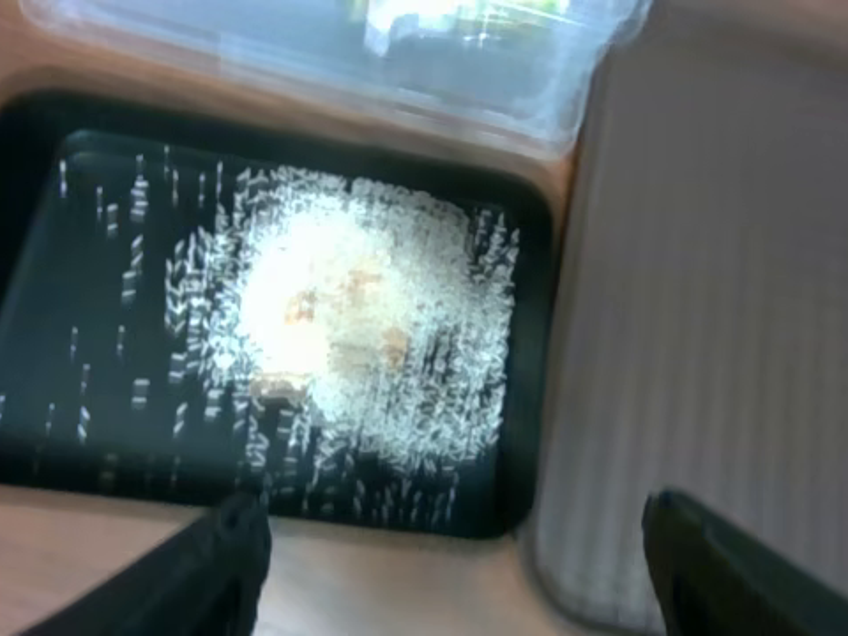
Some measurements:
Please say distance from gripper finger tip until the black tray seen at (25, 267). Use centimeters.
28.2
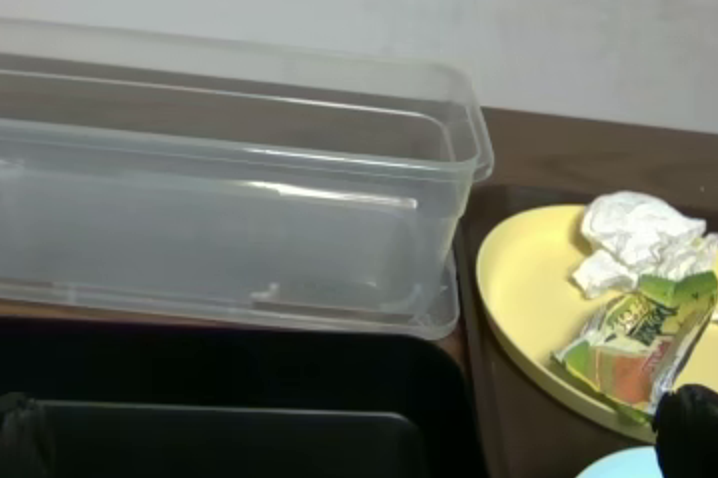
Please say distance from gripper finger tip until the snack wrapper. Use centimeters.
28.0
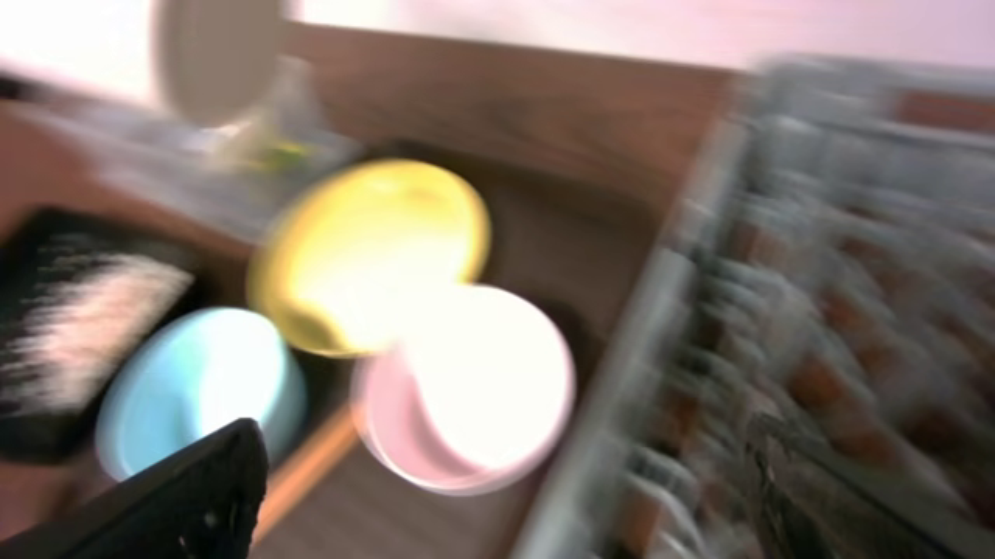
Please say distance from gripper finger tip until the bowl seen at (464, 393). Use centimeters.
23.3
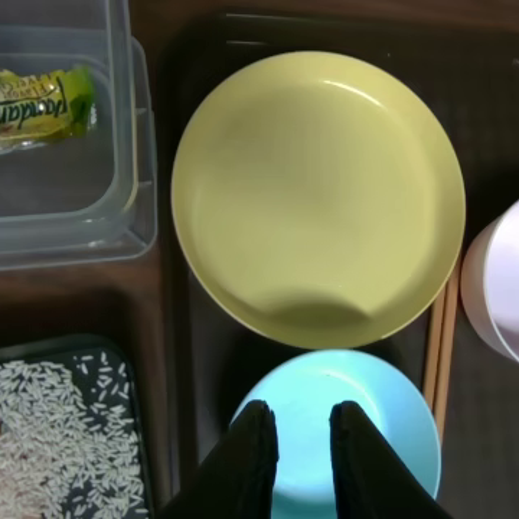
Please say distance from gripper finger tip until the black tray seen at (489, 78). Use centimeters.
33.1
